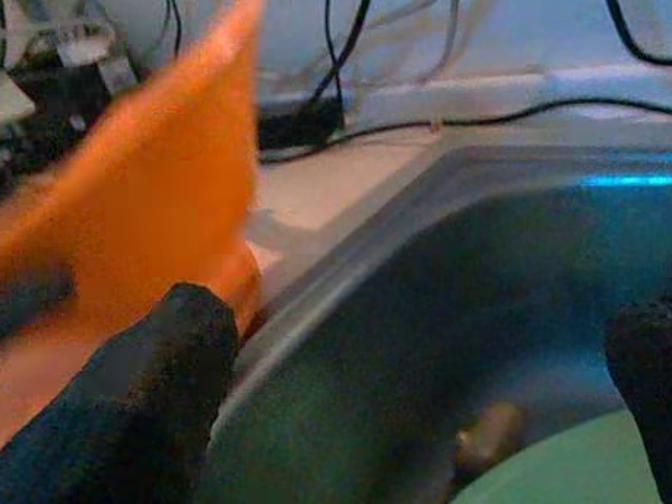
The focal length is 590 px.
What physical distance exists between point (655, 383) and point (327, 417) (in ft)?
0.813

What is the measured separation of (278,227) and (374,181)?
8.4 centimetres

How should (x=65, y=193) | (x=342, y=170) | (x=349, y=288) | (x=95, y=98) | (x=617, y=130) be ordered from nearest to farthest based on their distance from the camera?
(x=65, y=193) → (x=349, y=288) → (x=617, y=130) → (x=342, y=170) → (x=95, y=98)

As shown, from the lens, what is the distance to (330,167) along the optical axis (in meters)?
0.506

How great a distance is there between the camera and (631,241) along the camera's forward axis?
37.3 centimetres

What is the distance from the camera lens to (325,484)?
1.039ft

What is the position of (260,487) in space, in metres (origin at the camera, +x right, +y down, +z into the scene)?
(-0.035, 0.109, 0.270)

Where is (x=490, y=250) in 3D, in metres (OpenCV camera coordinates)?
(0.106, -0.001, 0.396)

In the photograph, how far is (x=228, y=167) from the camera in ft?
0.691

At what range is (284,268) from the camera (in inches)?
14.37

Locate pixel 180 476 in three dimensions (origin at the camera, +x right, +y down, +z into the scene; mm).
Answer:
(-20, 29, 74)

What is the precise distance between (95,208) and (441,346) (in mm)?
267

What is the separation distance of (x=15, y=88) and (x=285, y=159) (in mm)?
348

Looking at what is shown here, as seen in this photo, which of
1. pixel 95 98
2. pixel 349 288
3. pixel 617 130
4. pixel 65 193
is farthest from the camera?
pixel 95 98

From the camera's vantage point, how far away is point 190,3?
0.635 meters

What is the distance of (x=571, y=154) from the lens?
0.400 meters

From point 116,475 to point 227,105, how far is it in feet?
0.509

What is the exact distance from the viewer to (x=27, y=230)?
0.165 m

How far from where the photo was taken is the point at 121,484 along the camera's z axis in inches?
2.47

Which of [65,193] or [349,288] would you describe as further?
[349,288]

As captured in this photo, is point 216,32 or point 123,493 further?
point 216,32

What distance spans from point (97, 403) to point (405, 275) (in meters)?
0.305
